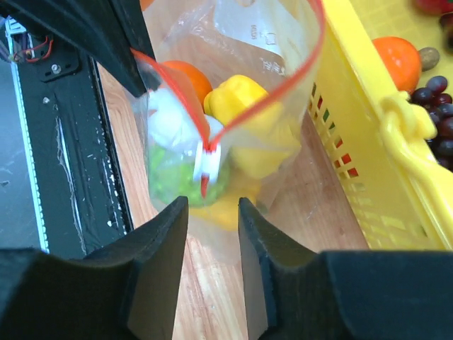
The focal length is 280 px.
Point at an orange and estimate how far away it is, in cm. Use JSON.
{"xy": [401, 59], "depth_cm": 29.9}
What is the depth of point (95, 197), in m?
0.395
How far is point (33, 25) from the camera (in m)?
0.412
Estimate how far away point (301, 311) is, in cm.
4.6
